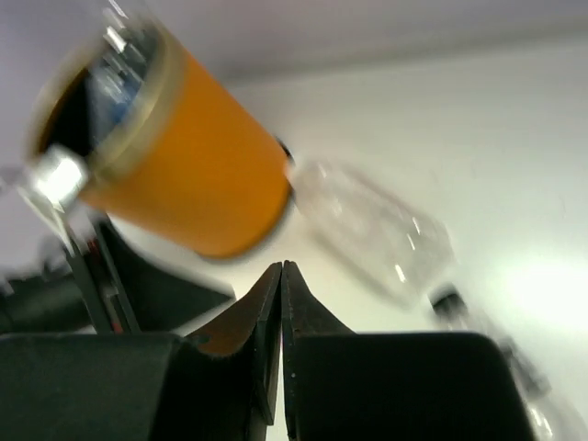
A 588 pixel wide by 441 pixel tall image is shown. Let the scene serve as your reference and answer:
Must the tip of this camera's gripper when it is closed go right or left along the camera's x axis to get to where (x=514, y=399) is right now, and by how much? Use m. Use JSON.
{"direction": "right", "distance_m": 0.024}

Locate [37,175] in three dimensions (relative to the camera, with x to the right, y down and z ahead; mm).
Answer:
(-187, -34, 260)

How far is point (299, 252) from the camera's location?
1.654 ft

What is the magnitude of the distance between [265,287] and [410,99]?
18.54 inches

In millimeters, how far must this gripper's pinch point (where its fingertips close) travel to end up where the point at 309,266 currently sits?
343

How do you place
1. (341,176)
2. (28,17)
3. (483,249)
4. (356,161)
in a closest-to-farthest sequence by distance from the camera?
(483,249), (341,176), (356,161), (28,17)

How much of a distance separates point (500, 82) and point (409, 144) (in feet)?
0.436

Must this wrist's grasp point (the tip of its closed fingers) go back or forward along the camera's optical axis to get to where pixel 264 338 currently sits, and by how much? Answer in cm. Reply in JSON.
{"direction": "back", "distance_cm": 7.0}

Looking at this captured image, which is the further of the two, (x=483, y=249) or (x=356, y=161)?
(x=356, y=161)

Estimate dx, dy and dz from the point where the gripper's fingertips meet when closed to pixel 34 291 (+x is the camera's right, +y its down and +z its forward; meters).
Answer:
(-0.178, 0.029, 0.103)

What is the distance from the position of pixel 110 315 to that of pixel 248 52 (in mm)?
591

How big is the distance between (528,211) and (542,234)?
0.093 ft

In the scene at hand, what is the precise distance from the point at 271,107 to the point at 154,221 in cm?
31.6

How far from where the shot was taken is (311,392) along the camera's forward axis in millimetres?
30

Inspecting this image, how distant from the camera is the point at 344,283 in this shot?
1.497 ft

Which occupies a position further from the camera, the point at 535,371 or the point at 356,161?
the point at 356,161

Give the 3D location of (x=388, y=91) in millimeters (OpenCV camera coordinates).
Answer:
(136, -193, 531)

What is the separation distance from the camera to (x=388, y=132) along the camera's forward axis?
505mm

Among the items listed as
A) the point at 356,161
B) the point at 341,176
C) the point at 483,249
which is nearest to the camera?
the point at 483,249

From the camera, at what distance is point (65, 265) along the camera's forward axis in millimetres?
264

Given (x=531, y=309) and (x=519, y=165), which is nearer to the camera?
(x=531, y=309)

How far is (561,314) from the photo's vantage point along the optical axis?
1.114 ft

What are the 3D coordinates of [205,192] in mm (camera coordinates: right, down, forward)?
(-105, -36, 422)

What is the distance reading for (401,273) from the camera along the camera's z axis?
1.197 feet

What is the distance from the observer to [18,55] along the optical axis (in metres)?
0.614

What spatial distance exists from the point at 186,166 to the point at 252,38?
38.3 cm

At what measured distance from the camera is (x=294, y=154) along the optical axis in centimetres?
57.2
